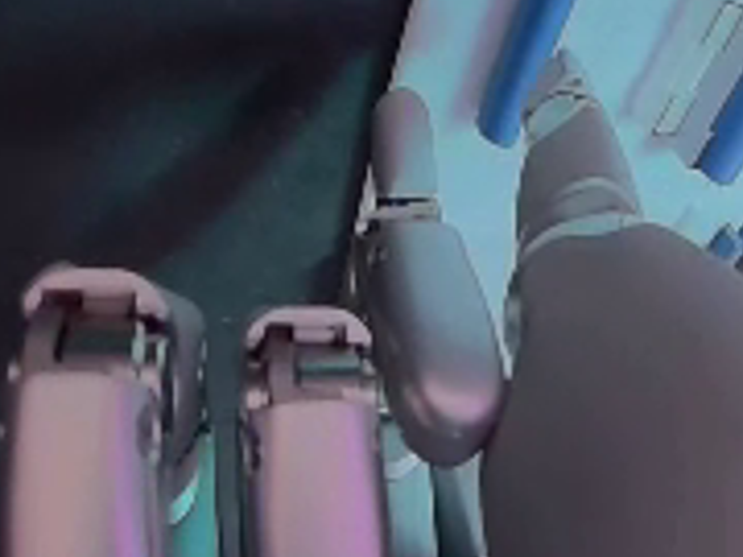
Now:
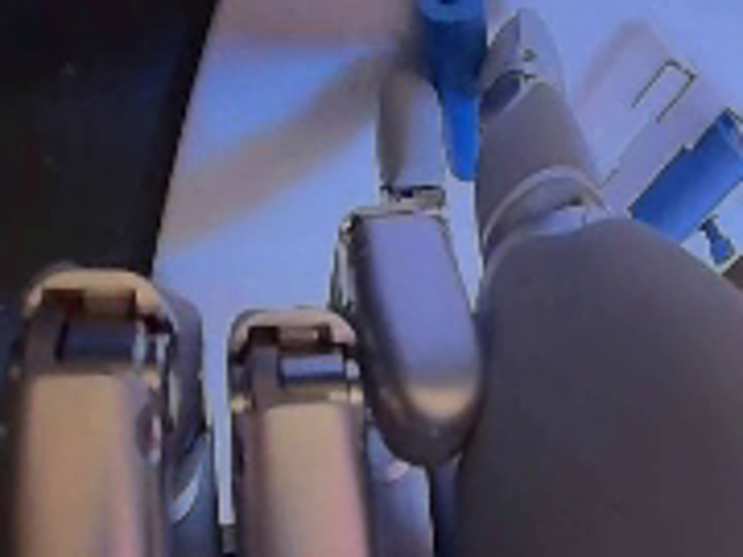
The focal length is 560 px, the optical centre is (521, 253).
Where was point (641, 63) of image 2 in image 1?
[704, 7]
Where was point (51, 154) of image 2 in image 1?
[276, 177]
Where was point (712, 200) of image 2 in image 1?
out of view
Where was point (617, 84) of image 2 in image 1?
[688, 29]
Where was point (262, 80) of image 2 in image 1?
[436, 85]
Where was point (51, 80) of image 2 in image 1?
[279, 118]
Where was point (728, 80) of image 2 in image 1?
out of view
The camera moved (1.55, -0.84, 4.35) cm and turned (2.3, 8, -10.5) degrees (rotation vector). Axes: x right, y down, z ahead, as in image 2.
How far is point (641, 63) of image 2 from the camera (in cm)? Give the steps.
In image 1: (704, 7)
Lens distortion: too large to triangulate
Depth ≈ 15.6 cm
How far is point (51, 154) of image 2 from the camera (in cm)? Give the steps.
In image 1: (276, 177)
Lens distortion: too large to triangulate
Depth ≈ 9.4 cm
